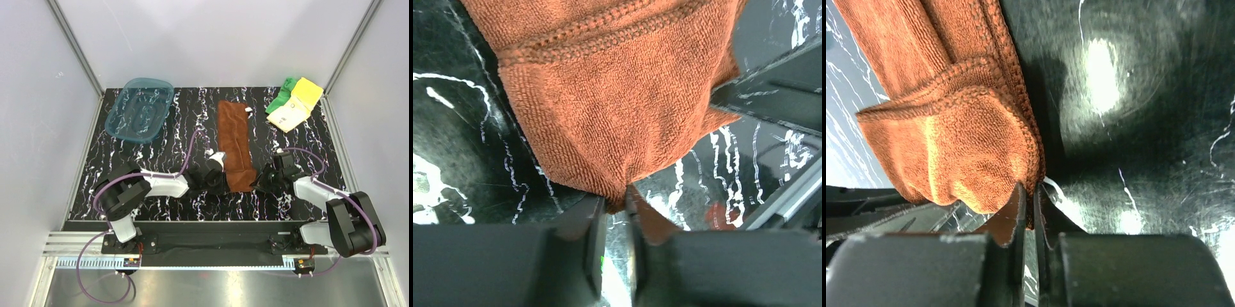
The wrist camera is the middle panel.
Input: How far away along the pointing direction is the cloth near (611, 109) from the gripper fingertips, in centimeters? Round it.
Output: 2
